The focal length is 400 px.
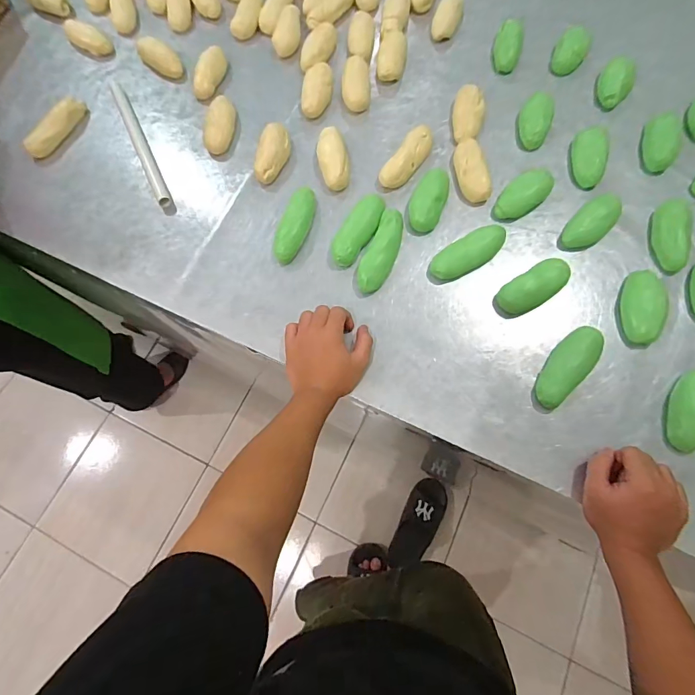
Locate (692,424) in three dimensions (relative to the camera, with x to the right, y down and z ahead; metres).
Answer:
(0.401, 0.089, 0.466)

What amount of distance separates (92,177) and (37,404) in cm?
117.0

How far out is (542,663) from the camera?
1.12 meters

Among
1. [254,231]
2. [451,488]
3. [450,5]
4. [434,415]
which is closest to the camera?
[434,415]

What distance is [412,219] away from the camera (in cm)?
57.5

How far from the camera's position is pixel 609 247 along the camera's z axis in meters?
0.56

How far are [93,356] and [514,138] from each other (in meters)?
1.02

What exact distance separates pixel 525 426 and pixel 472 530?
0.87 m

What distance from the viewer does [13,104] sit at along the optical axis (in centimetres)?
69.1

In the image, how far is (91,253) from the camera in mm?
597

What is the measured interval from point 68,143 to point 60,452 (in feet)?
4.12

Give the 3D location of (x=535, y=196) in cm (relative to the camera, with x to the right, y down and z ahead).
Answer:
(27.1, -21.7, 57.2)

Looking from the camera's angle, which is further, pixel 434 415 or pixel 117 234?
pixel 117 234

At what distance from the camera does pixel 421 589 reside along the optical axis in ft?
2.63

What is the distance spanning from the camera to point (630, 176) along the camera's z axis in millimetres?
601

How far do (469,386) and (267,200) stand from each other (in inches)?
15.98

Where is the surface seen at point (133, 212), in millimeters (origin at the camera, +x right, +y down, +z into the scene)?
(-329, -209, 623)

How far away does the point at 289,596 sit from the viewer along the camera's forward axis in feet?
3.95

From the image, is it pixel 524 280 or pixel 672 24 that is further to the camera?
pixel 672 24

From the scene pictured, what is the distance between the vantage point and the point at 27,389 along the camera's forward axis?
1.47 meters

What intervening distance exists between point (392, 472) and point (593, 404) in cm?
86.3

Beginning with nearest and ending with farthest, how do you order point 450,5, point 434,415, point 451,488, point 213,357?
1. point 434,415
2. point 450,5
3. point 451,488
4. point 213,357

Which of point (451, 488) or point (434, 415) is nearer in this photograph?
point (434, 415)
